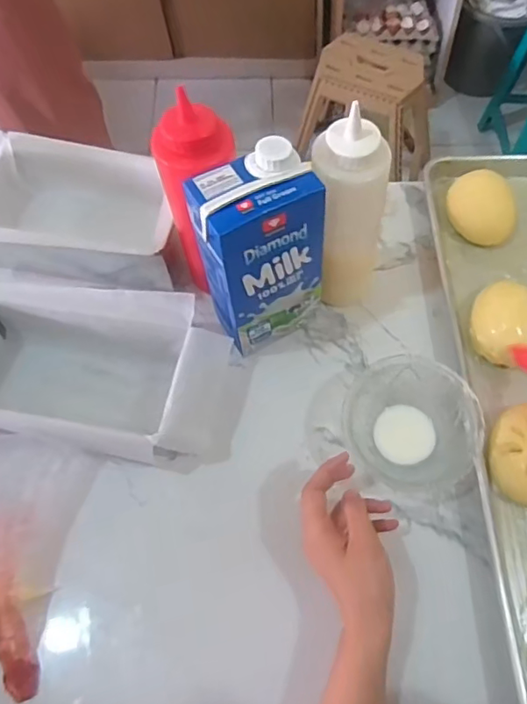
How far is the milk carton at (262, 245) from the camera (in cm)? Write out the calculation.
Edges: (258, 141), (258, 346)
Actual size ≈ 17.8 cm
Size in the image = 346 − 141 = 205 px
Focal length ≈ 550 px
Distance = focal length × actual size ÷ size in the image = 550 × 17.8 ÷ 205 = 47.8 cm
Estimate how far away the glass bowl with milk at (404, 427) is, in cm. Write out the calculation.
Edges: (412, 356), (412, 495)
Actual size ≈ 12.5 cm
Size in the image = 495 − 356 = 139 px
Distance = focal length × actual size ÷ size in the image = 550 × 12.5 ÷ 139 = 49.5 cm
